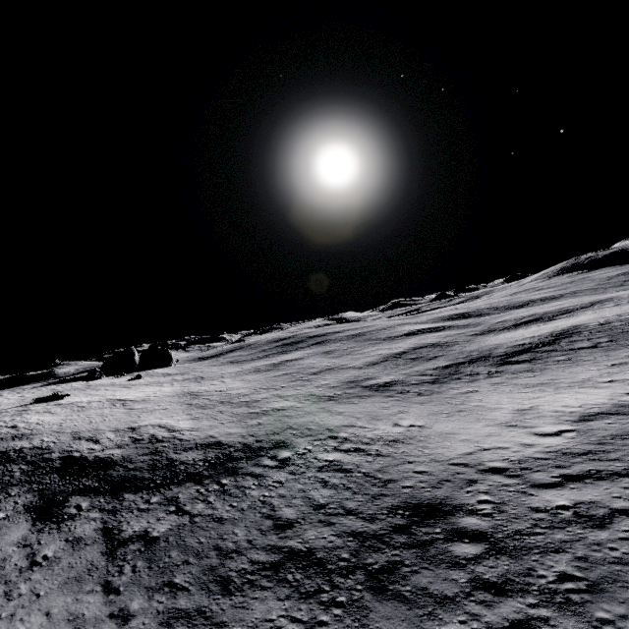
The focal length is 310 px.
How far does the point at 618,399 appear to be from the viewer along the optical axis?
64.0 ft

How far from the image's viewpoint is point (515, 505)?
41.1ft

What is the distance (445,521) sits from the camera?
497 inches

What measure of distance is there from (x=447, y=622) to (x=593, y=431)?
44.2 ft

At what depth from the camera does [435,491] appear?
47.8ft

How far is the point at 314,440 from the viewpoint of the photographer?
23.2 m

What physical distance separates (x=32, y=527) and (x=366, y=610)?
1922cm

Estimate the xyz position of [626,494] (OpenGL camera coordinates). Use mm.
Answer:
(11596, -6702, -11688)

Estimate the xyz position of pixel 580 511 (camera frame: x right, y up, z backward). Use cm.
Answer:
(966, -716, -1143)

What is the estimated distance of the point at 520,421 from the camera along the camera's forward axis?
19.6m

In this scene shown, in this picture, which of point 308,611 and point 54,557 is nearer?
point 308,611

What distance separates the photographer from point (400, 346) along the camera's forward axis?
56406 millimetres

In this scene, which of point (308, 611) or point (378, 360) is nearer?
point (308, 611)

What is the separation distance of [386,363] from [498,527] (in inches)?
1338

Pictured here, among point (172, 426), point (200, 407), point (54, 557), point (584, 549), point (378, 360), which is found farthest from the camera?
point (378, 360)

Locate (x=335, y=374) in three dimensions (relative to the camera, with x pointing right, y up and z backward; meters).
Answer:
(2.98, -8.51, -44.28)

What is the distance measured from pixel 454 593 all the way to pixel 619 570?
15.3ft

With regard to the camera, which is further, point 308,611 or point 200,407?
point 200,407

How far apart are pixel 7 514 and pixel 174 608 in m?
15.0

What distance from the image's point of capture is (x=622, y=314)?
126ft

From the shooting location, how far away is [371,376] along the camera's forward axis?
39250 millimetres

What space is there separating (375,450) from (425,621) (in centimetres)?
1081

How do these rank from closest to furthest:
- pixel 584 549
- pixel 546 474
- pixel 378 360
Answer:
pixel 584 549 → pixel 546 474 → pixel 378 360
